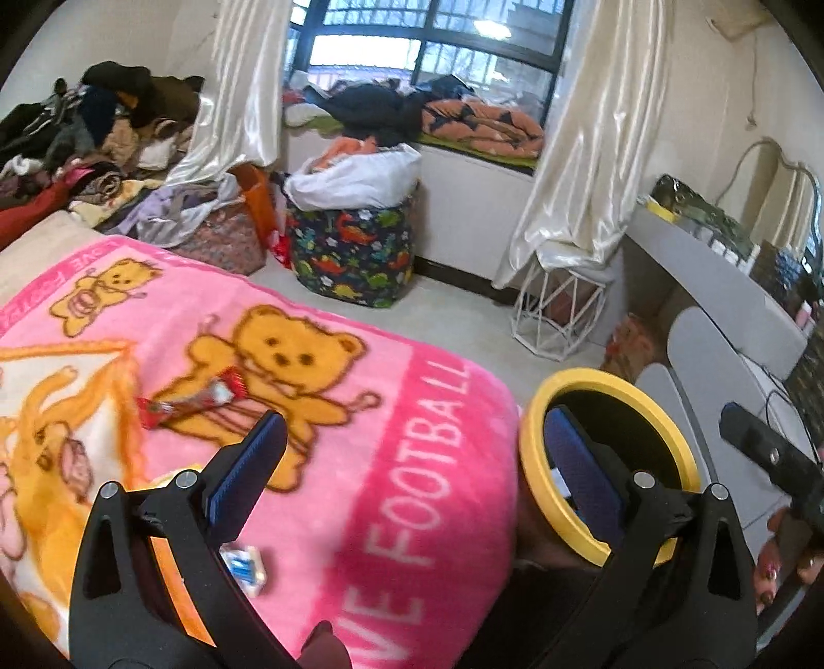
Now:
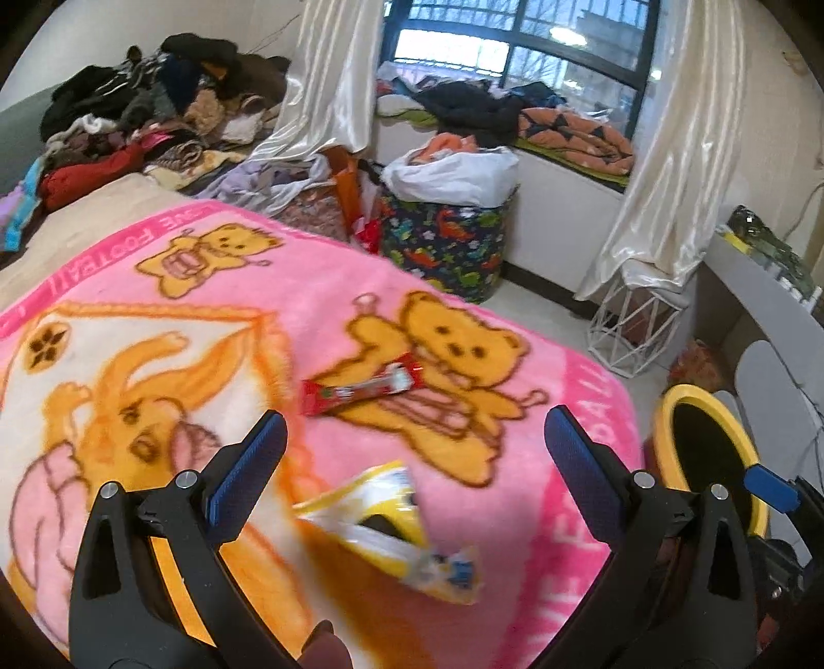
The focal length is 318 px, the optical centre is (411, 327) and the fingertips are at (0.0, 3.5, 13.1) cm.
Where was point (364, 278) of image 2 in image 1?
[214, 299]
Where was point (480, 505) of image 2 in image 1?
[281, 510]
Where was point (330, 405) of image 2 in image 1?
[160, 418]
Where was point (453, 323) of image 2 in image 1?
[287, 333]
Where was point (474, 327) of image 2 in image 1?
[310, 334]
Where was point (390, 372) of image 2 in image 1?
[212, 387]
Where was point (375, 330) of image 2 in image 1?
[207, 349]
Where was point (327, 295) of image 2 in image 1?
[178, 320]
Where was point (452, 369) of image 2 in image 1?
[277, 379]
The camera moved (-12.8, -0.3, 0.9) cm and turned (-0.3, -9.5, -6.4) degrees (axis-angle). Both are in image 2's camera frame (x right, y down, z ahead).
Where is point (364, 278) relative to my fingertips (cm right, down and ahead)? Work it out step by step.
Same point in image 1: (214, 299)
Lens distortion: too large to triangulate
Depth by eye ≈ 37.0 cm
Right of the camera ≈ -5.6 cm
Down from the camera ≈ -5.8 cm
From the fingertips = (right, down, depth) - fingertips = (-5.6, -5.8, 37.0) - (0.0, 3.5, 13.1) = (-5.6, -9.3, 23.9) cm
Would the fingertips close on that exact spot? no
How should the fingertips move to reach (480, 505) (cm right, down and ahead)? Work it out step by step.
Same point in image 1: (281, 510)
Lens distortion: too large to triangulate
Depth by eye ≈ 20.0 cm
Right of the camera ≈ 5.0 cm
Down from the camera ≈ 12.9 cm
From the fingertips = (right, down, depth) - fingertips = (5.0, 12.9, 20.0) - (0.0, 3.5, 13.1) = (5.0, 9.4, 6.9) cm
Would the fingertips close on that exact spot? no
